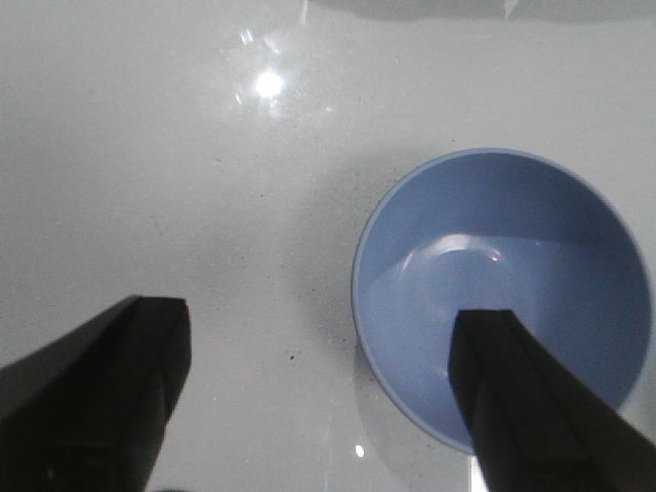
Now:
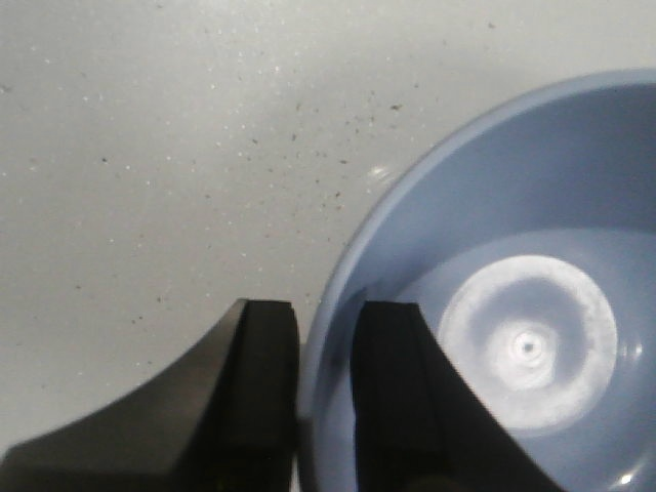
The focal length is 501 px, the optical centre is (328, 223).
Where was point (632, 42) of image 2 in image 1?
[530, 150]
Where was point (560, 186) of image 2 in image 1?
[489, 211]
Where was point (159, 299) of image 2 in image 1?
[282, 268]
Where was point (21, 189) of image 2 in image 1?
[217, 208]
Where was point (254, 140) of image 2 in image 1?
[335, 190]
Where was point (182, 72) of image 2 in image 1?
[301, 156]
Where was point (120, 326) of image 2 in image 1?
[261, 281]
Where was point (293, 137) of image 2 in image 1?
[355, 189]
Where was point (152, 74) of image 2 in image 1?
[286, 156]
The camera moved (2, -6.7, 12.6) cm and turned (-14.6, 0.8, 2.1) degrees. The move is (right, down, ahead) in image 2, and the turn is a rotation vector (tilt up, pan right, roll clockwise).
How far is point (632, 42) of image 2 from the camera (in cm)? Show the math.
In image 1: (530, 150)
Lens distortion: small
Corrected for the turn = (530, 150) rotated by (14.6, -0.8, -2.1) degrees = (531, 4)
Parallax in x = 531 - 632 = -101 px
Pixels from centre = 531 - 328 = 203 px
Depth = (focal length × move right - pixels from centre × move ahead) / parallax = (501 × 2 - 203 × 12.6) / (-101) = (1002 - 2557.8) / (-101) = -1555.8 / (-101) = 15.4 cm
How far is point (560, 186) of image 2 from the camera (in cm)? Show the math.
In image 1: (489, 211)
Lens distortion: small
Corrected for the turn = (489, 211) rotated by (14.6, -0.8, -2.1) degrees = (485, 74)
Parallax in y = 74 - 186 = -112 px
Pixels from centre = 74 - 223 = -149 px
Depth = (focal length × move down - pixels from centre × move ahead) / parallax = (501 × (-6.7) - (-149) × 12.6) / (-112) = (-3356.7 - (-1877.4)) / (-112) = -1479.3 / (-112) = 13.2 cm
